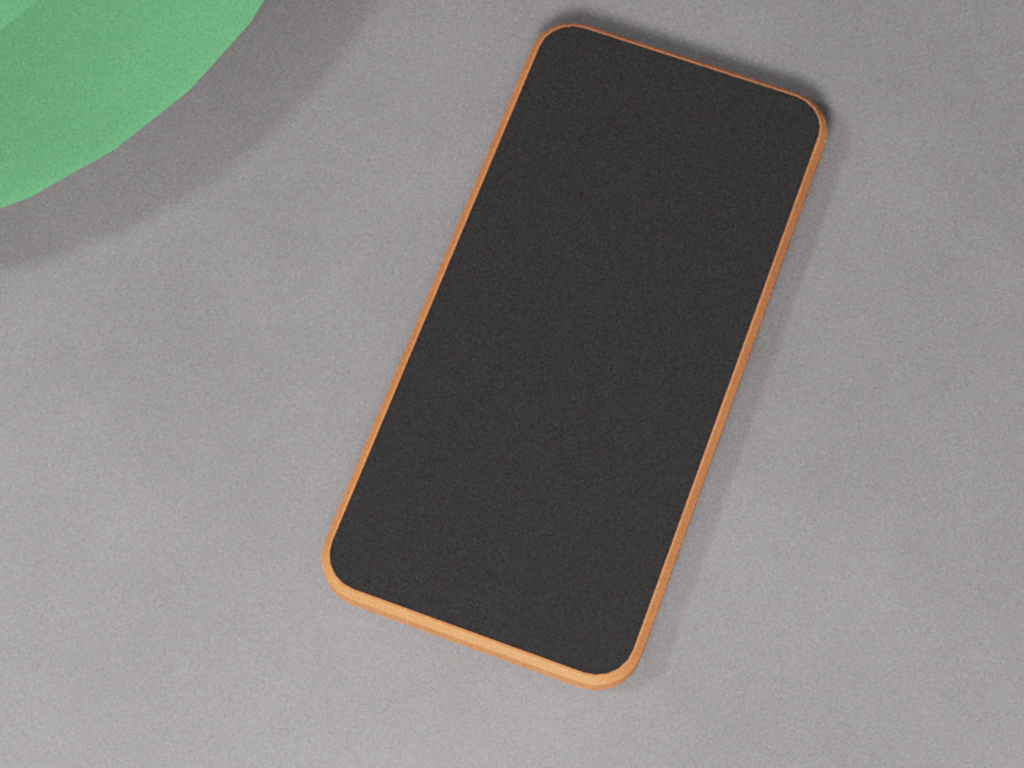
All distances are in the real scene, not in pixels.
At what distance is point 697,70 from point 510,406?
9.9 cm

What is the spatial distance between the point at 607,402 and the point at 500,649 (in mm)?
63

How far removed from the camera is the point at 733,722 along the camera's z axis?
488mm

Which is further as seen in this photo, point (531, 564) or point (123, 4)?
point (123, 4)

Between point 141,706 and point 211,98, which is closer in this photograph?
point 141,706

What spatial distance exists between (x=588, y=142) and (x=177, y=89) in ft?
0.32

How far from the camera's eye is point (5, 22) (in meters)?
0.55

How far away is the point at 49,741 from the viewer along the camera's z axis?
48.7 centimetres

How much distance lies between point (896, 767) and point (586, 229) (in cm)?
14.3

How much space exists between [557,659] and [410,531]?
44mm

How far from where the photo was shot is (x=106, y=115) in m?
0.52

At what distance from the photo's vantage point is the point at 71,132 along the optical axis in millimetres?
520

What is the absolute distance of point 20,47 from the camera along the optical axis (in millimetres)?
542

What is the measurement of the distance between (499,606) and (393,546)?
28 millimetres

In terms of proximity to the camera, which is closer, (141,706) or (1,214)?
(141,706)

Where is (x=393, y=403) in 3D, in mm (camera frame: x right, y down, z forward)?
(-27, 4, 507)

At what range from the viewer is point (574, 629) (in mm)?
487

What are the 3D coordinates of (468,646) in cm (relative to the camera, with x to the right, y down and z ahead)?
(-1.0, 5.9, 49.2)

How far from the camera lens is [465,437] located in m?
0.50

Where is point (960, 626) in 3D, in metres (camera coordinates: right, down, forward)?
(0.101, 0.055, 0.496)

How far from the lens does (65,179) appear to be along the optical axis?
21.13 inches
